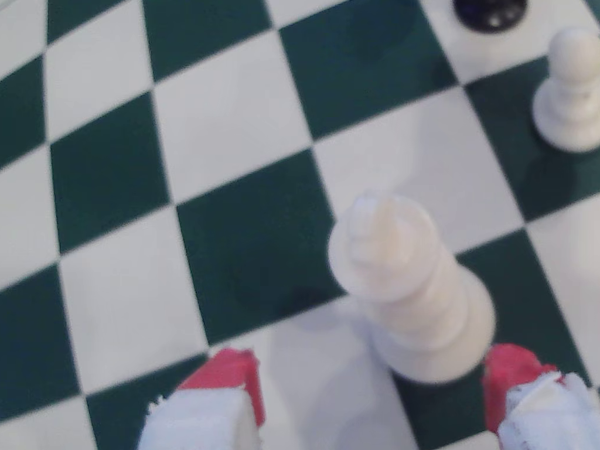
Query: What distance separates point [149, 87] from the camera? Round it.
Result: 0.16 meters
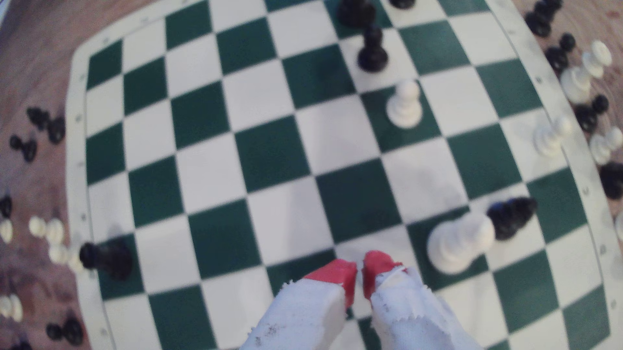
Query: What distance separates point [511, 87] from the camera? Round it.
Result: 0.19 meters
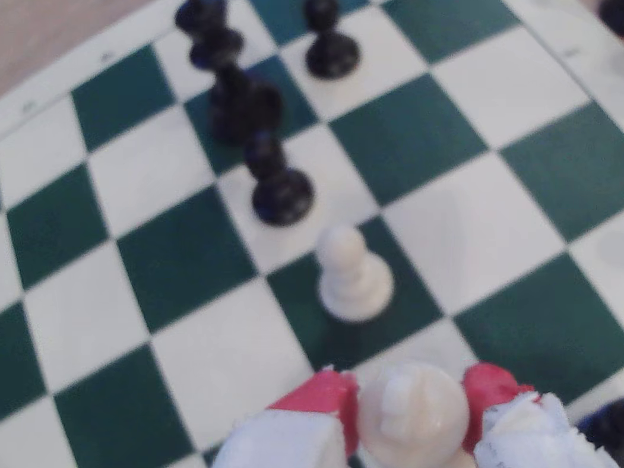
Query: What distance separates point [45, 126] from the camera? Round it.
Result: 0.22 meters
